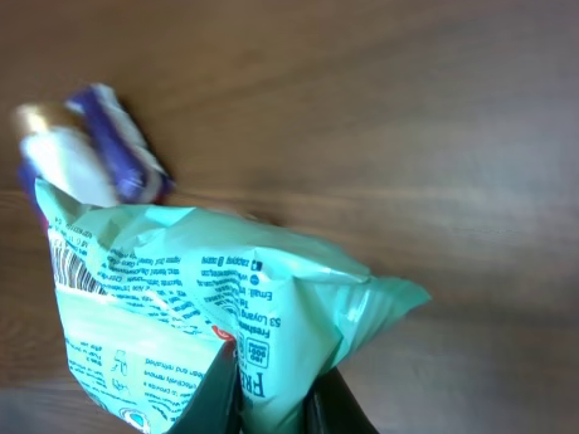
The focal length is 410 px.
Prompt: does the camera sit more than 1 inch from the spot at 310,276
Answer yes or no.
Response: Yes

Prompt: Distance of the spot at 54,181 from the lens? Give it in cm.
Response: 32.4 centimetres

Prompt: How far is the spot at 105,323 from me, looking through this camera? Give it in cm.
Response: 9.5 centimetres

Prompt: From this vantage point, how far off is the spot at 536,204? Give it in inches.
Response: 10.0 inches

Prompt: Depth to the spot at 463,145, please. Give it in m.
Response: 0.275 metres

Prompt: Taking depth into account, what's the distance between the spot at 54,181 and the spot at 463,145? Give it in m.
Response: 0.312 metres

